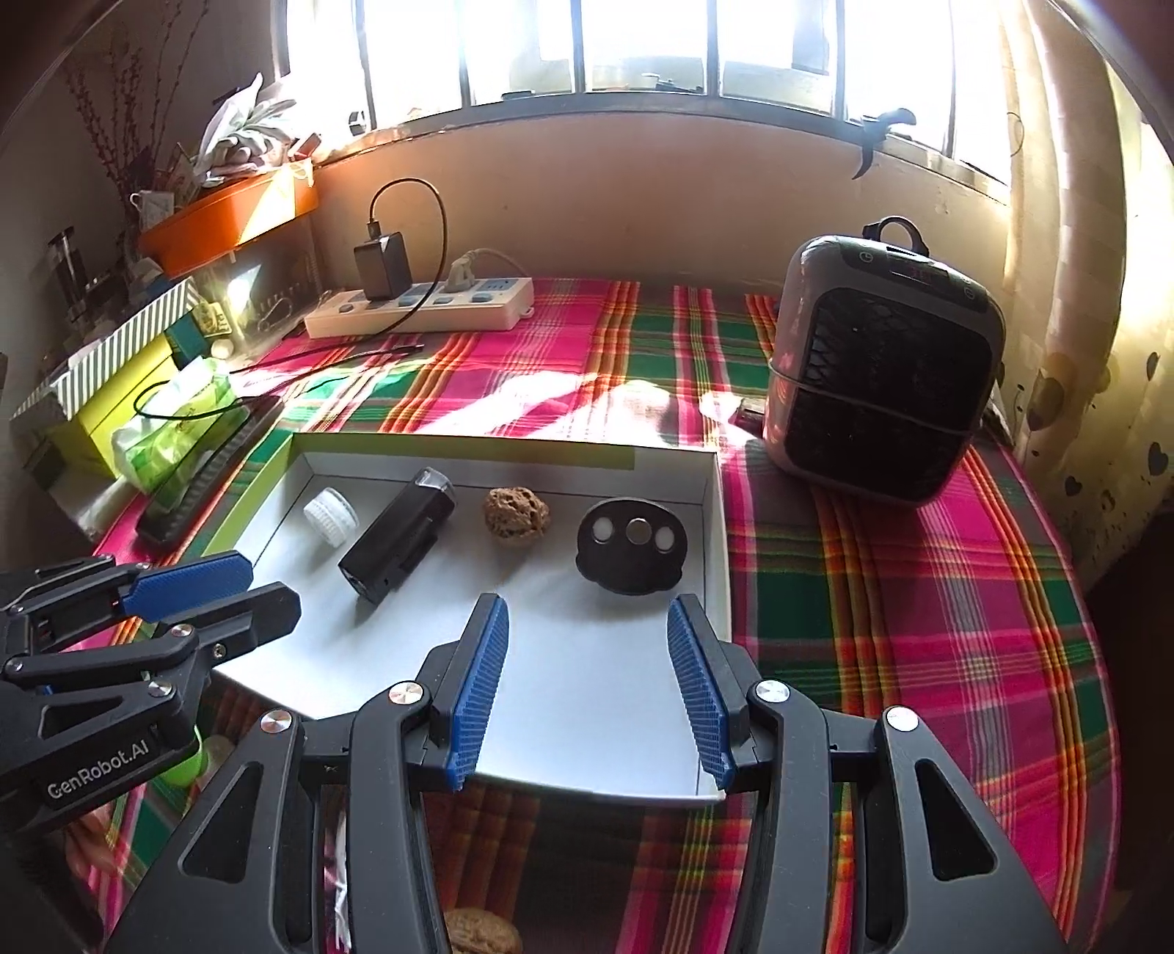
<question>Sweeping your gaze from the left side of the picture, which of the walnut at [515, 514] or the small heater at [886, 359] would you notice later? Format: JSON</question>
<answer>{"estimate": "the small heater"}</answer>
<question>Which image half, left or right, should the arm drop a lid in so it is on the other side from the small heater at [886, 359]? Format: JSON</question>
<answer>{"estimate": "left"}</answer>
